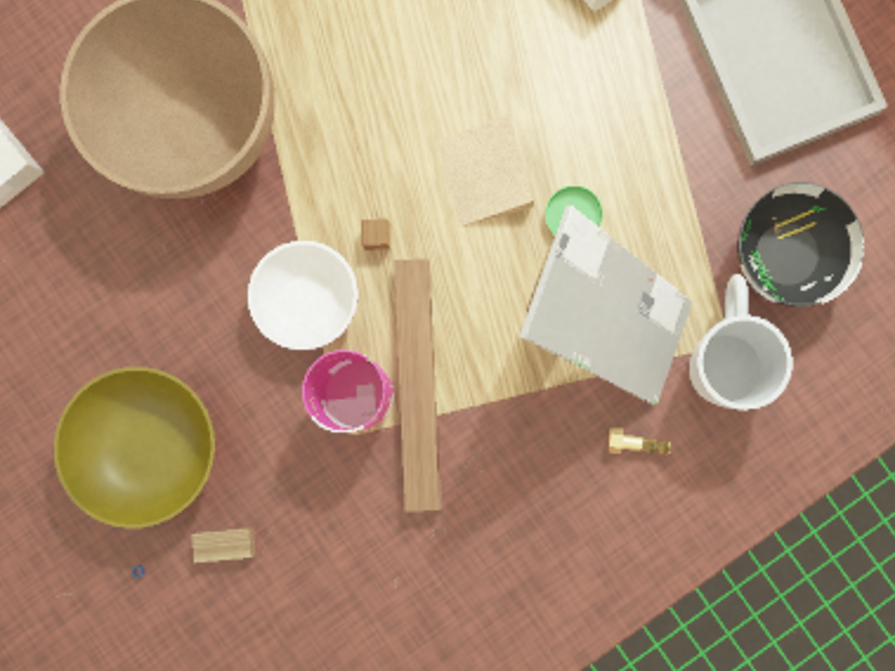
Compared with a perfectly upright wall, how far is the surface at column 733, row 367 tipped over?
Approximately 90°.
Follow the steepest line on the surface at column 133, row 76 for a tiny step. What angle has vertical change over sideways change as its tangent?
Approximately 51°.
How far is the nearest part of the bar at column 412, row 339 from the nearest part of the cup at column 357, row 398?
Approximately 0.7 cm.
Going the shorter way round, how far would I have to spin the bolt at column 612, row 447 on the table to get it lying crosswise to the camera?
Approximately 8°.
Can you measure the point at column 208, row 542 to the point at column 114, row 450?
Approximately 11.7 cm.
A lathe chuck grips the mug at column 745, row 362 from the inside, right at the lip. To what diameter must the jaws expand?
Approximately 6.7 cm.
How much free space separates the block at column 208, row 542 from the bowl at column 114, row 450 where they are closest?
Approximately 2.7 cm.
